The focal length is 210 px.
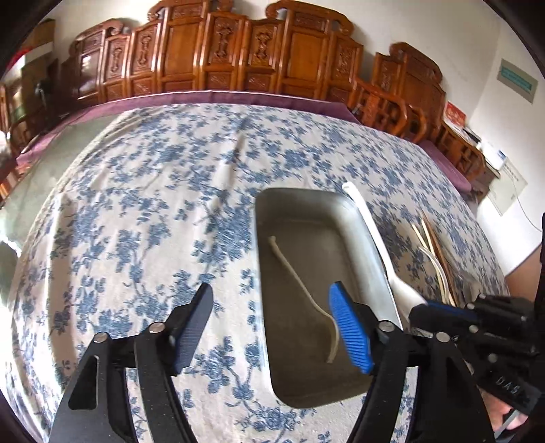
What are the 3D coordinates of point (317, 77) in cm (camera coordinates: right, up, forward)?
(26.1, 89.0, 94.5)

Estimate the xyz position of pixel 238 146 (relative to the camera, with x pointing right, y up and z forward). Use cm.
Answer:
(-6.3, 15.9, 36.5)

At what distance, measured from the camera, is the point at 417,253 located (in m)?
0.276

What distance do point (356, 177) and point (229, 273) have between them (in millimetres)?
297

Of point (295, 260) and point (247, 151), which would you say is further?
point (247, 151)

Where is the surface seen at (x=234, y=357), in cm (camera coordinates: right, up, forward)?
(-3.4, -11.3, 16.2)

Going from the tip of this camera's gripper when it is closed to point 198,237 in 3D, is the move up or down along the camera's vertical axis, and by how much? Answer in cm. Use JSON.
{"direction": "up", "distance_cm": 2.8}

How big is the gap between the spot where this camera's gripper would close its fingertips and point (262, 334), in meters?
0.036

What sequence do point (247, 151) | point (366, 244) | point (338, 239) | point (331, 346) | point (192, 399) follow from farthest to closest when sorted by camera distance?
point (247, 151) → point (338, 239) → point (366, 244) → point (331, 346) → point (192, 399)

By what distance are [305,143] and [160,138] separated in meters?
0.305

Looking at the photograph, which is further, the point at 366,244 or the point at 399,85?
the point at 399,85

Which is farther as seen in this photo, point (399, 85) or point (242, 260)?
point (399, 85)

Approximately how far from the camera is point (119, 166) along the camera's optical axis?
291mm

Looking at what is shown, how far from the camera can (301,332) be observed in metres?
0.186

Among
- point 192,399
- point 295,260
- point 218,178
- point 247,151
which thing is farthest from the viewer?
point 247,151

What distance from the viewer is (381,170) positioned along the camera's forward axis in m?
0.410

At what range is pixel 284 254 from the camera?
235mm

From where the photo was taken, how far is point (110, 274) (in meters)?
0.182

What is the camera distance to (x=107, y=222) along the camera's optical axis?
0.220 meters

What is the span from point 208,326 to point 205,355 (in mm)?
29

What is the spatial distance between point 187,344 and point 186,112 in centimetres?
55.2

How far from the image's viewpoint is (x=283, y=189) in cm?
22.8

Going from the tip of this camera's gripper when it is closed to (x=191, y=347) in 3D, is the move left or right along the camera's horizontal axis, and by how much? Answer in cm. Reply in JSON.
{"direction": "left", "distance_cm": 3.4}

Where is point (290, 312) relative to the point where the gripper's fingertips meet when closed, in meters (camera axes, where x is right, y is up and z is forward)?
(0.018, -0.045, 0.066)

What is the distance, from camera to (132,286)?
0.181m

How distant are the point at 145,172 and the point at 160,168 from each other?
28 millimetres

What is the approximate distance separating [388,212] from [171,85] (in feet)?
4.120
